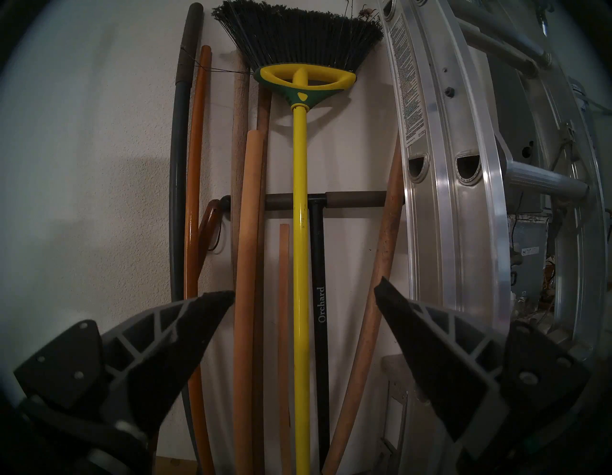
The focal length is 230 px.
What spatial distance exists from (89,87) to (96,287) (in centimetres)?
46.9

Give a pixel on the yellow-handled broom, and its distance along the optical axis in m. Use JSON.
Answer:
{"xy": [299, 231], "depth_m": 0.365}

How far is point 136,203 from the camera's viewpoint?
462mm

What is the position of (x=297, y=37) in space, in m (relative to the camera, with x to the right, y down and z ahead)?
(-0.009, -0.375, 0.403)

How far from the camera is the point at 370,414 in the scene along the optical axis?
55.9cm

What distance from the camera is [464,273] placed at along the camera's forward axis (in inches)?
10.00

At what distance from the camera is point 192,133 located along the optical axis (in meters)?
0.415

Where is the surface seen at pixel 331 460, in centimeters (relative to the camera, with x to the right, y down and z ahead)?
(6.0, 46.9, 40.1)

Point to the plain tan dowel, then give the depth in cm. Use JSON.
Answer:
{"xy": [246, 231], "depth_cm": 38.8}

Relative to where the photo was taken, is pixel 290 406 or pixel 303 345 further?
pixel 290 406

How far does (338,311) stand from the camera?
544mm

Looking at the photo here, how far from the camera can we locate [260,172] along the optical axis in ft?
1.346

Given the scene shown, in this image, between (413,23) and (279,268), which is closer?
(413,23)

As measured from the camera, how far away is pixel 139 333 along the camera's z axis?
0.222 feet

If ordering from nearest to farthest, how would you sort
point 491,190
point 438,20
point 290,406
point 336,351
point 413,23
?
point 491,190
point 438,20
point 413,23
point 290,406
point 336,351

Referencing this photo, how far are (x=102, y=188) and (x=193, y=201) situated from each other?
0.844 feet

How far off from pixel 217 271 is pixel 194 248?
0.425 ft

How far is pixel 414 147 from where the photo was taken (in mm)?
314

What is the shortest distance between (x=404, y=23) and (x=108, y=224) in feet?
2.218
